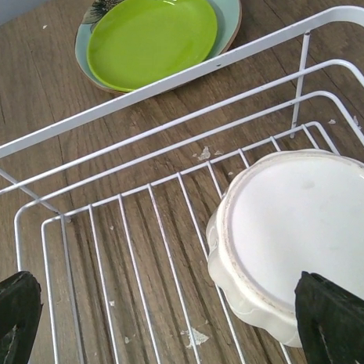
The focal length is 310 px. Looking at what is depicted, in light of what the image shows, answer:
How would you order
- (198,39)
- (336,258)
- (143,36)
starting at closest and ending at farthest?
(336,258) < (198,39) < (143,36)

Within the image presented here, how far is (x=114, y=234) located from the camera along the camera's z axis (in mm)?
290

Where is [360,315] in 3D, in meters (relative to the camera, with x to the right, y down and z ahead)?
(0.038, 0.029, 0.068)

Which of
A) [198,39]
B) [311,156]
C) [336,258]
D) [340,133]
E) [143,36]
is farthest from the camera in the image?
[143,36]

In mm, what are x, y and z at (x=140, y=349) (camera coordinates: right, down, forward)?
(-34, 138, 249)

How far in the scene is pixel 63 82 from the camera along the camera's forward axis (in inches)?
14.80

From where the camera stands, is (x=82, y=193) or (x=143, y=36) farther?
(x=143, y=36)

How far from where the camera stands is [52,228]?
1.000 ft

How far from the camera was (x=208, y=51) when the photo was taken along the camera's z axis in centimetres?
32.0

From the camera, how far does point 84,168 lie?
1.064 feet

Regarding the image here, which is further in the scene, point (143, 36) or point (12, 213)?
point (143, 36)

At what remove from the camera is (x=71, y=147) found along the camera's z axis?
0.337 m

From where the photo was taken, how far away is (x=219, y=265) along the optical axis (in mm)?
209

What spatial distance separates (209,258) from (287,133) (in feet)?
0.450

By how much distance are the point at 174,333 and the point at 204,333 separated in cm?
2.4

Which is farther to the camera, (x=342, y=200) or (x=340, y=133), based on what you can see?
(x=340, y=133)

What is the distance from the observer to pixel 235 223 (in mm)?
208

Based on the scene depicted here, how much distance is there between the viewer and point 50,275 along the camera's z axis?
28.7cm

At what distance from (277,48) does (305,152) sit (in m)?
0.173

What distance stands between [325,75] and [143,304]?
0.280m

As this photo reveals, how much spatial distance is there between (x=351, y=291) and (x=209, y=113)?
0.670ft

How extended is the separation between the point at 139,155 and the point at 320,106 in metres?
0.184

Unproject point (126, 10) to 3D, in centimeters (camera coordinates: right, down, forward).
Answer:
(-6.9, -21.5, 37.3)
